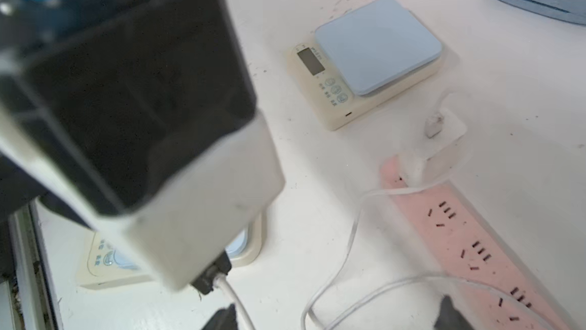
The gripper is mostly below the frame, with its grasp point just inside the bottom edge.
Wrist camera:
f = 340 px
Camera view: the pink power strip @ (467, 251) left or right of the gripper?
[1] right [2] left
[1] right
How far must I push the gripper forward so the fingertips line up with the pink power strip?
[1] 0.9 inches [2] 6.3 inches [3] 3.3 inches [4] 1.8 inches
[2] 6.3 inches
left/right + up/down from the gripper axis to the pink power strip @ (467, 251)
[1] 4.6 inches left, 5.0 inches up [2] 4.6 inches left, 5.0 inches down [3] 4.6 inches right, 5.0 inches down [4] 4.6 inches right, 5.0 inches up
[3] 4.6 inches right, 5.0 inches down
